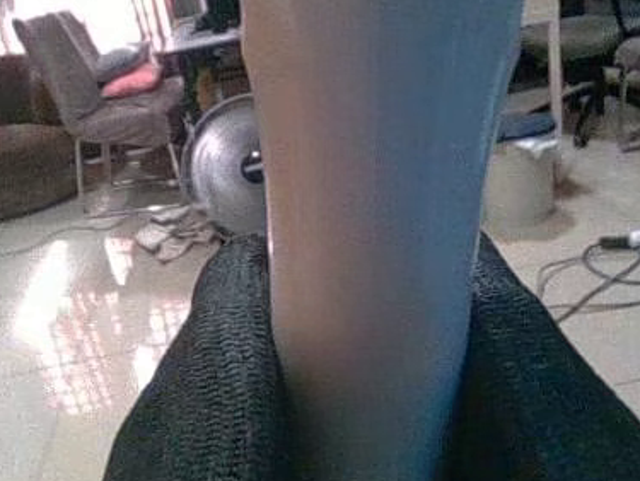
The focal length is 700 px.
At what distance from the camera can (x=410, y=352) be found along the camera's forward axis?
6.5cm

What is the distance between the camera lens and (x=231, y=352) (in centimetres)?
6.8

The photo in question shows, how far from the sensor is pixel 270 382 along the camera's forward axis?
0.222 feet

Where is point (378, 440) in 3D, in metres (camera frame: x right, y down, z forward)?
(0.006, 0.020, 0.070)

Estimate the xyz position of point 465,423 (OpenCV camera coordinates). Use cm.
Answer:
(1.5, 1.9, 7.4)

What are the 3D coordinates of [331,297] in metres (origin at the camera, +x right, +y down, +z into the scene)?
(0.001, 0.005, 0.062)

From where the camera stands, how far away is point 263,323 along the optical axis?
0.238ft

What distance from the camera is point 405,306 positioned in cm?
6.2

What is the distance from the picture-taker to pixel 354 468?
0.233 feet

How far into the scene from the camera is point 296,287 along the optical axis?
0.210ft

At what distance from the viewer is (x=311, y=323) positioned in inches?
2.55

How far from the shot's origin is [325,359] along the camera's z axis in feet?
0.216

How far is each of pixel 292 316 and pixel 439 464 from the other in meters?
0.024
